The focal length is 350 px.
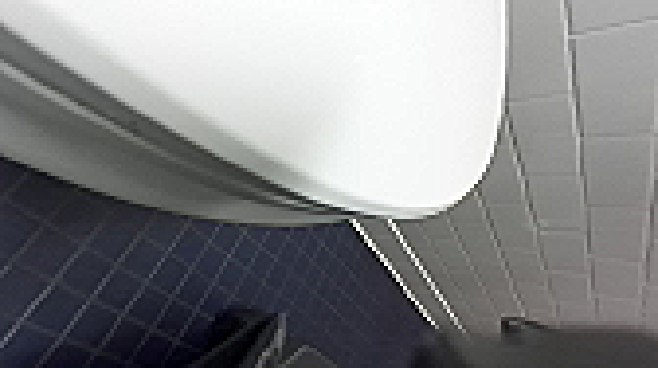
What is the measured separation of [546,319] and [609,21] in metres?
0.84

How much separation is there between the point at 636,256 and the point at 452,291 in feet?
1.62

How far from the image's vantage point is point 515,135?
52.2 cm

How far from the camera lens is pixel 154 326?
1.761 ft

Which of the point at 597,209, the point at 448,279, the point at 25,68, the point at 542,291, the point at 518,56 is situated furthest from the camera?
the point at 448,279

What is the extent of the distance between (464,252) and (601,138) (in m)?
0.43

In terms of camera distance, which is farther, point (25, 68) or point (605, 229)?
point (605, 229)

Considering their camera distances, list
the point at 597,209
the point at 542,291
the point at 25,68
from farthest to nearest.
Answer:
the point at 542,291
the point at 597,209
the point at 25,68

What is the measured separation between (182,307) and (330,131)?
53.7 centimetres

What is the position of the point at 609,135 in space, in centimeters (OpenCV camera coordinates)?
(37.5, -7.7, 46.0)

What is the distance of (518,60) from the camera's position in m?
0.43

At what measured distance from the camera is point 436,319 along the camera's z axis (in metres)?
1.28

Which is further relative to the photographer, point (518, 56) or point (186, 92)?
point (518, 56)

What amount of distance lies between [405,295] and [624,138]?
2.754 feet

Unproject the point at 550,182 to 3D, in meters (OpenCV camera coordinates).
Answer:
(0.364, -0.018, 0.564)

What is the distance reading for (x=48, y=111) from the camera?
0.318 ft

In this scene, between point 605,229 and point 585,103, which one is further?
point 605,229

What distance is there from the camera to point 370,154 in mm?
155

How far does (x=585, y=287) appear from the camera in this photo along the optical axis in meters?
0.76

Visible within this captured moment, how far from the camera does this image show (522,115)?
1.611 ft

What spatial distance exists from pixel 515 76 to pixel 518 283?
0.59 metres

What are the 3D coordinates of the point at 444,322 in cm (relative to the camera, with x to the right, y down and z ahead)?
(43.6, 47.2, 127.5)

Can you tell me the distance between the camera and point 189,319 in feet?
1.90
